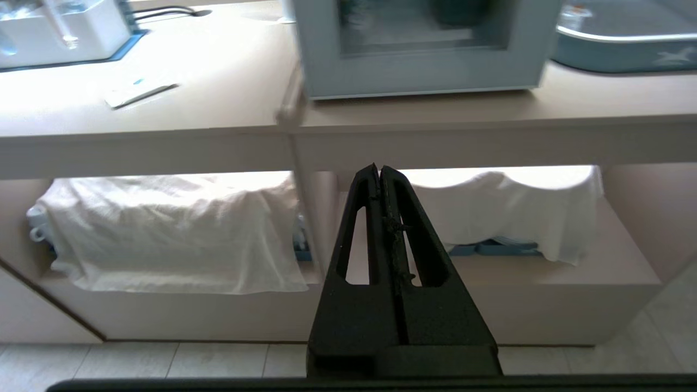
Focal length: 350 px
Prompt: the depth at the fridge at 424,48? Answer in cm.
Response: 54.3

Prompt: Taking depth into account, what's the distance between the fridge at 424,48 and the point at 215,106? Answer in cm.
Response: 37.4

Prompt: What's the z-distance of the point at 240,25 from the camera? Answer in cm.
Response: 93.8

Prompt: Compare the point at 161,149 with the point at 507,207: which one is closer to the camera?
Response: point at 161,149

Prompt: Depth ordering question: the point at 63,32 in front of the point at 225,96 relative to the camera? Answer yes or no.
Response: no

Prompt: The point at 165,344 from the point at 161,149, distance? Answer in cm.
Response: 96.2

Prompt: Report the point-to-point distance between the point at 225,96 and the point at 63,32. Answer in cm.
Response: 47.2

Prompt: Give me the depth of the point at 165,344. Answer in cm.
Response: 127.5

